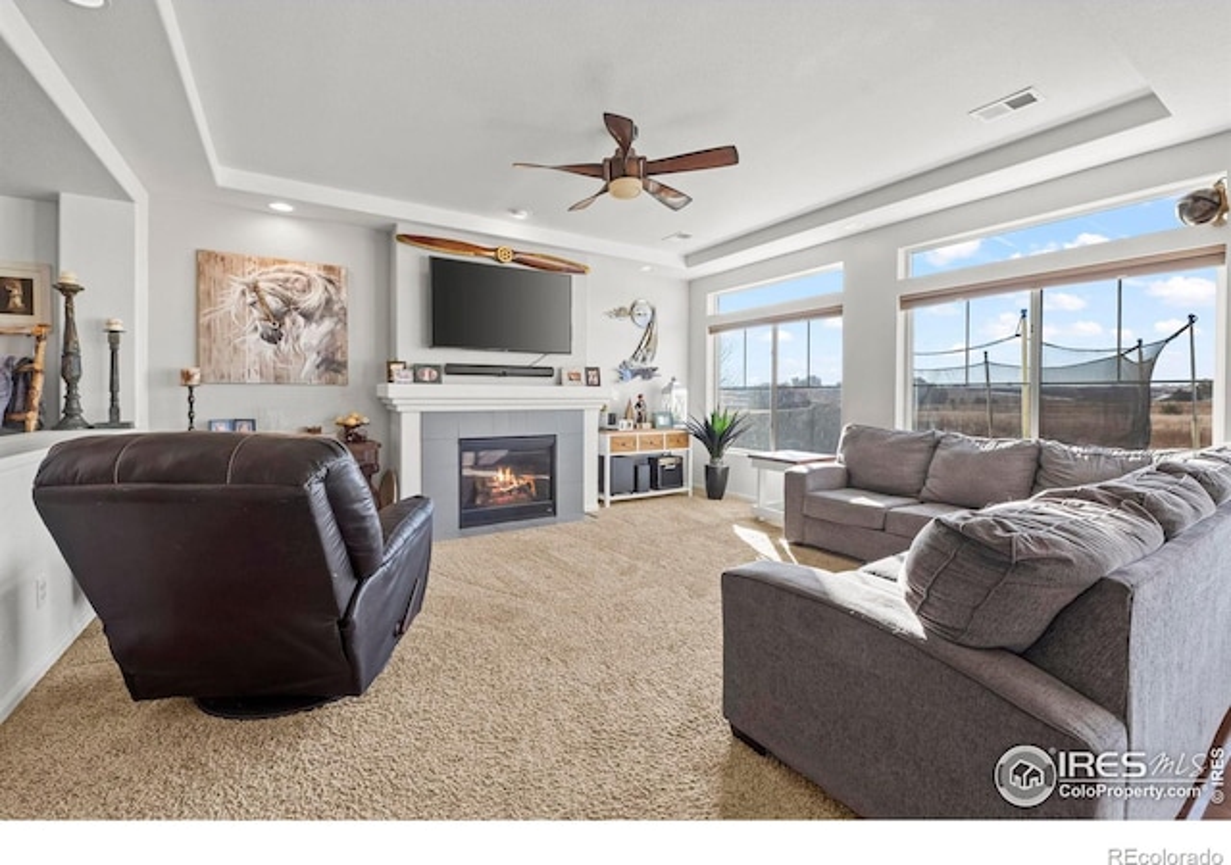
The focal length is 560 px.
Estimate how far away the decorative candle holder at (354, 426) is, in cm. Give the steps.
Edge pixels: (334, 423), (369, 423)
Physical size ≈ 27.7 cm
Size in pixels = 369 - 334 = 35 px
Depth = focal length * physical size / size in pixels = 560 * 27.7 / 35 = 443.2 cm
